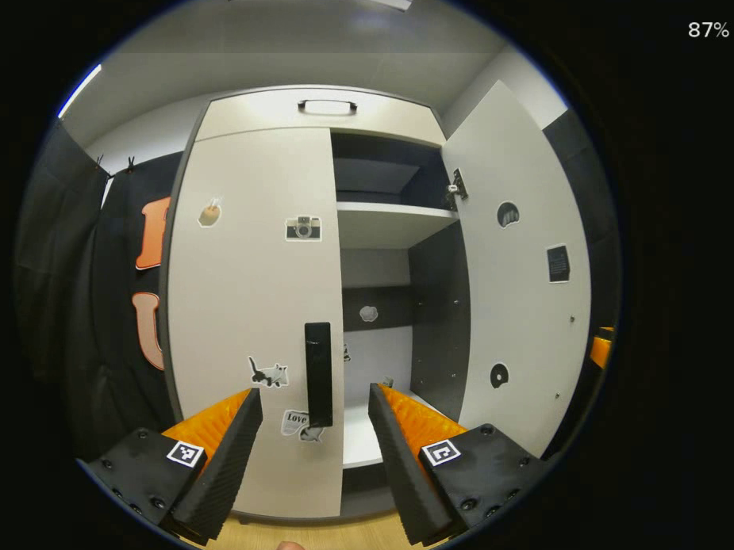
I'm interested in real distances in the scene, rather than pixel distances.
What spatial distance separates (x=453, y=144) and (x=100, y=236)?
128.9cm

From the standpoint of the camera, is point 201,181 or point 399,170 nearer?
point 201,181

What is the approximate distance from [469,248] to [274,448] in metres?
0.446

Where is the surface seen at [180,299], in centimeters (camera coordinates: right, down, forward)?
(-23.0, 3.6, 25.2)

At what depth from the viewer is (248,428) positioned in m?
0.097

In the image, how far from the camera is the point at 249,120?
0.320m

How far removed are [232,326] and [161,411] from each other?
3.122 feet

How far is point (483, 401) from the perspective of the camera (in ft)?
1.051

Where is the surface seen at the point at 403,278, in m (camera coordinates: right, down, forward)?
(0.096, 0.010, 0.654)

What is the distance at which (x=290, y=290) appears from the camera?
0.283 metres

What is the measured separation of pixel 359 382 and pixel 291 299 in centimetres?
42.8

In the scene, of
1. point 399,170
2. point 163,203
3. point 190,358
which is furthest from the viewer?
point 163,203

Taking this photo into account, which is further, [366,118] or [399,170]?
[399,170]

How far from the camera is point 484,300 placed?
358 mm

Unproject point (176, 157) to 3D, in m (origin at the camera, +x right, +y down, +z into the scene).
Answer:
(-0.836, -0.644, 0.799)

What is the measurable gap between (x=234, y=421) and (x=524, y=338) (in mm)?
327

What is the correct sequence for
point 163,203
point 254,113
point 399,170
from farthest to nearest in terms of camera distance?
point 163,203 → point 399,170 → point 254,113

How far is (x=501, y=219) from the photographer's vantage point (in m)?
0.313

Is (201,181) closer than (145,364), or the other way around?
(201,181)

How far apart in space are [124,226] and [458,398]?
134.0 cm

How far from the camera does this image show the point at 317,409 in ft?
0.787

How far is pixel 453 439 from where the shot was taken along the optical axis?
0.075 m

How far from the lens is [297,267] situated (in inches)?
11.40
